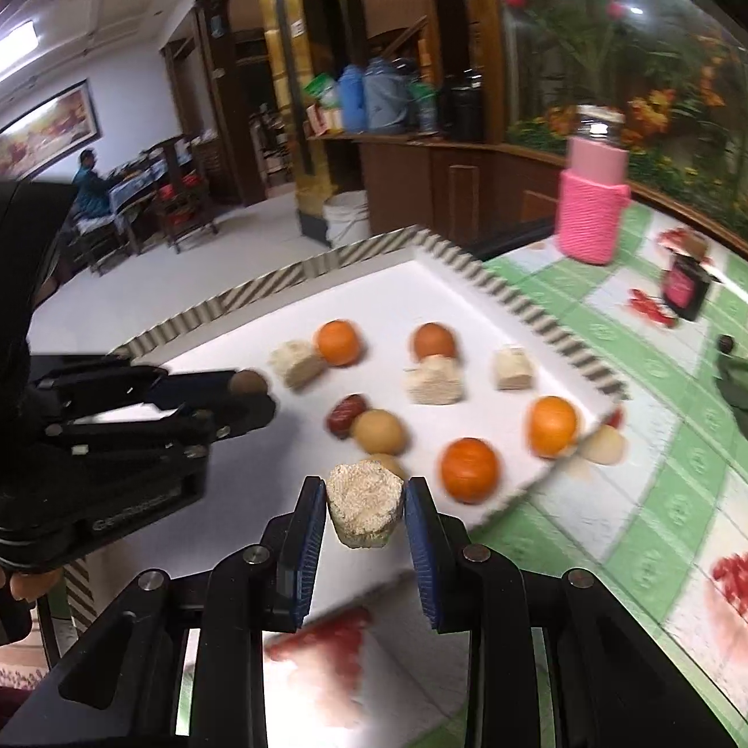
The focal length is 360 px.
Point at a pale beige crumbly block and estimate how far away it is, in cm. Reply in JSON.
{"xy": [364, 509], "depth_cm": 11.0}
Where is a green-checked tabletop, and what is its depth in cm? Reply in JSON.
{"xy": [641, 518], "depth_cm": 14.6}
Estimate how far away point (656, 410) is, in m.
0.190
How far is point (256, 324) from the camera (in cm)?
26.8
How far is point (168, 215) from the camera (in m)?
2.416
